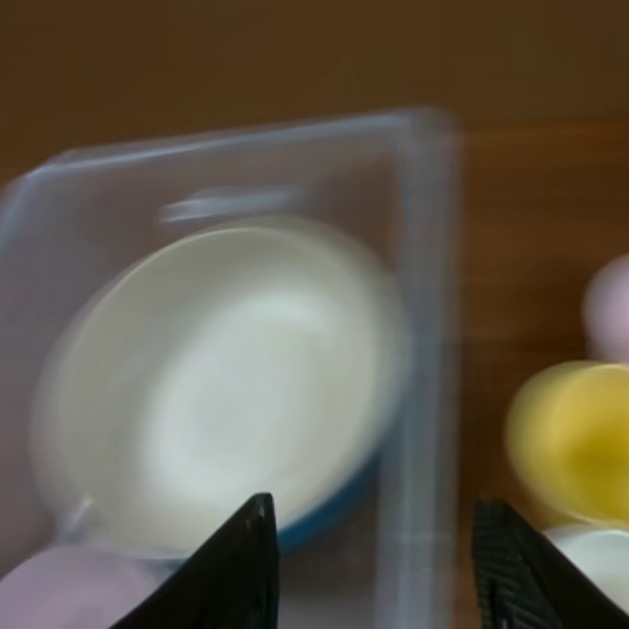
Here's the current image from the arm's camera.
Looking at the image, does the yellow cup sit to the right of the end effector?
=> yes
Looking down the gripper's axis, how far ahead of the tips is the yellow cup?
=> 0.177 meters
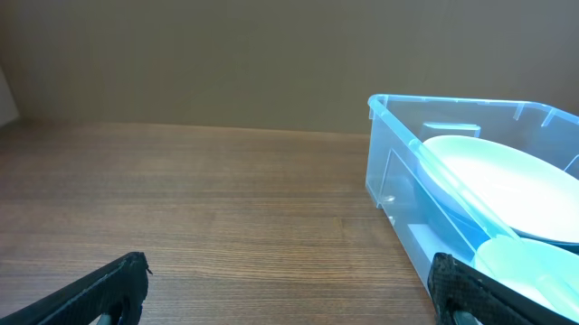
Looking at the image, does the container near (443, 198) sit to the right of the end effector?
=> yes
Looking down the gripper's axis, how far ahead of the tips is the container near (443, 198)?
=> 0.130 meters
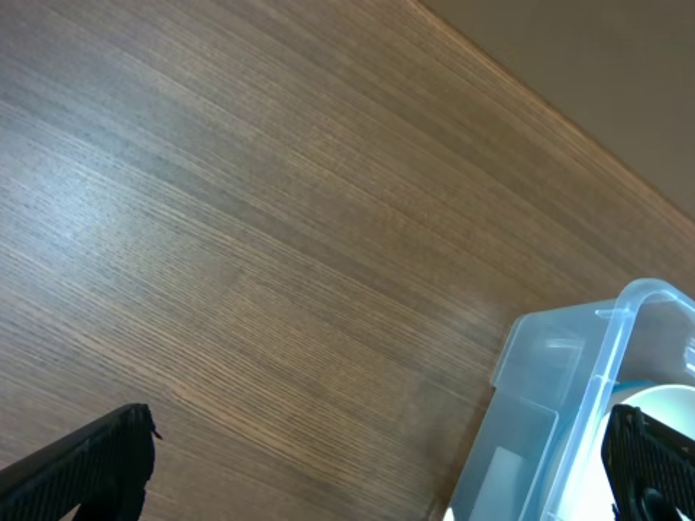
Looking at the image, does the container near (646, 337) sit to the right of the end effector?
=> yes
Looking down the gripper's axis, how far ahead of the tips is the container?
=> 0.207 meters
